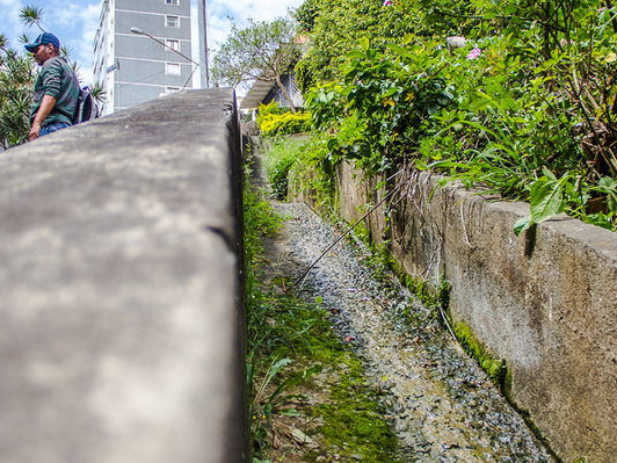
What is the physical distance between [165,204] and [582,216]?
2030 millimetres

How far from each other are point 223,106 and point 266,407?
1.08 metres

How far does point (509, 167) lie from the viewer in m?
2.66

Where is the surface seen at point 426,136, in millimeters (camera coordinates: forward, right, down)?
(3505, 836, -674)

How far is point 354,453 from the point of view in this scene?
186 cm

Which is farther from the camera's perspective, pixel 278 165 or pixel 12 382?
pixel 278 165

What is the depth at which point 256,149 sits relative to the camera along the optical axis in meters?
13.9

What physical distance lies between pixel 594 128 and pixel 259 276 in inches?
95.7

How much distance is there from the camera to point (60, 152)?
0.58 meters

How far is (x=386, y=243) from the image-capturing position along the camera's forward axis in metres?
4.02

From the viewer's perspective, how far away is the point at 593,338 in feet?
5.31

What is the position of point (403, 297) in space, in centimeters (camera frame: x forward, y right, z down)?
(353, 68, 48)

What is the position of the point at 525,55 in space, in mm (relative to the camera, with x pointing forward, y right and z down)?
(2530, 1109, -898)

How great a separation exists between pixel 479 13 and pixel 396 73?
35.3 inches

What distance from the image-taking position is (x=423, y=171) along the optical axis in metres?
3.35

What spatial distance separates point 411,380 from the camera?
2463 mm

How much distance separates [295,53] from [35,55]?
62.6 feet

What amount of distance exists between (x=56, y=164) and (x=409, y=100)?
3.36m

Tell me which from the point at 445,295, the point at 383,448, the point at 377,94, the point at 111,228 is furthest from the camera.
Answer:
the point at 377,94

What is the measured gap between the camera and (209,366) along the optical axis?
248 millimetres

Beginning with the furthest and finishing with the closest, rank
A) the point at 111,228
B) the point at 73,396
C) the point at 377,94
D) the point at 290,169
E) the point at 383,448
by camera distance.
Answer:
the point at 290,169 → the point at 377,94 → the point at 383,448 → the point at 111,228 → the point at 73,396

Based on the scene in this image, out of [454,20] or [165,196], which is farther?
[454,20]

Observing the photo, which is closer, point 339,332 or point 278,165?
point 339,332
